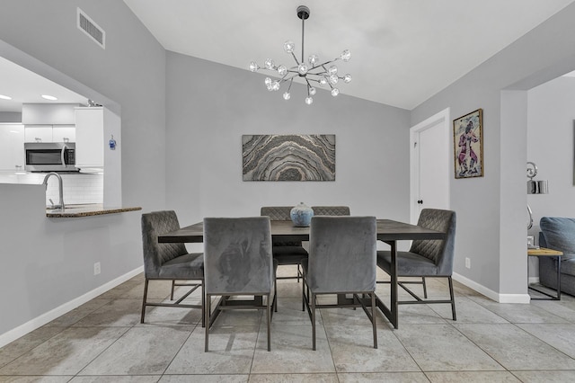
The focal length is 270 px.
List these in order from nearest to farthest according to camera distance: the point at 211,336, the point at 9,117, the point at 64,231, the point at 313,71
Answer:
the point at 211,336 < the point at 64,231 < the point at 313,71 < the point at 9,117

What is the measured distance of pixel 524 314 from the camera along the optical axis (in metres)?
2.42

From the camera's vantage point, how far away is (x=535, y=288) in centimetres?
305

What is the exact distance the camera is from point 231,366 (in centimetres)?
172

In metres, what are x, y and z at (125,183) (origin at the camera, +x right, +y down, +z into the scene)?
(-1.95, -0.09, 3.31)

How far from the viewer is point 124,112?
3291mm

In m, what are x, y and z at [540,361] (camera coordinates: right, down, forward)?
(1.61, 1.08, 1.75)

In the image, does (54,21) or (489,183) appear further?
(489,183)

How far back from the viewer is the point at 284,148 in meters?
4.32

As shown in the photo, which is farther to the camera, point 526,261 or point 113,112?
point 113,112

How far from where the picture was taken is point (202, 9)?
3205 millimetres

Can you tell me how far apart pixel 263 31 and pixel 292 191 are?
222 centimetres

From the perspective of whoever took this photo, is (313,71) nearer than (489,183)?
No

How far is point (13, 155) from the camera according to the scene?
412cm

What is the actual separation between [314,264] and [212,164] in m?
2.96

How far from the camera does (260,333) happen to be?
2.13 metres

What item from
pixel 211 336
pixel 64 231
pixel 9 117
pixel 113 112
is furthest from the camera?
pixel 9 117

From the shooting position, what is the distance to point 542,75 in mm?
2318

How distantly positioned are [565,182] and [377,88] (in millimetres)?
2524

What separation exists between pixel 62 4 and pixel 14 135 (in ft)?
9.65

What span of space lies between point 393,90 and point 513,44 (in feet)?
5.04

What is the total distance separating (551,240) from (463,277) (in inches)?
38.9

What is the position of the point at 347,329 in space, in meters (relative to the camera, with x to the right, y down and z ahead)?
(0.47, 1.08, 2.16)
